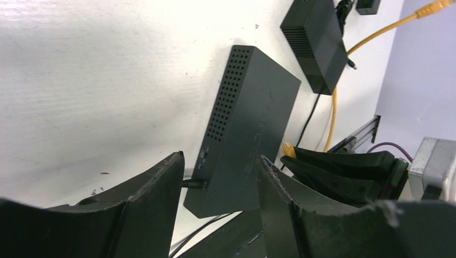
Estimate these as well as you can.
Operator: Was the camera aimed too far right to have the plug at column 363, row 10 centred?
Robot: No.
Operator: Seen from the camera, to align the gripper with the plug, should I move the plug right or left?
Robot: Left.
